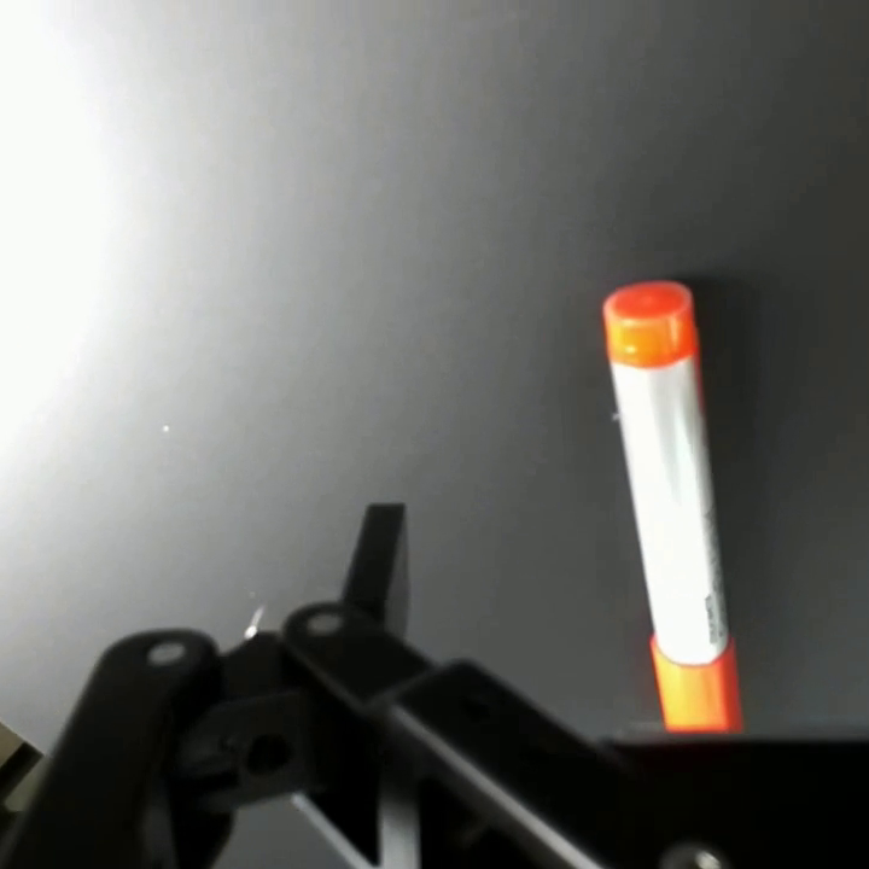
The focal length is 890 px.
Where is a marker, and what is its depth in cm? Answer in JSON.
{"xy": [649, 309], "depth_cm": 17.0}
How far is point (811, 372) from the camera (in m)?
0.19
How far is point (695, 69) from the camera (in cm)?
15.6
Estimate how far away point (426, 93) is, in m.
0.16
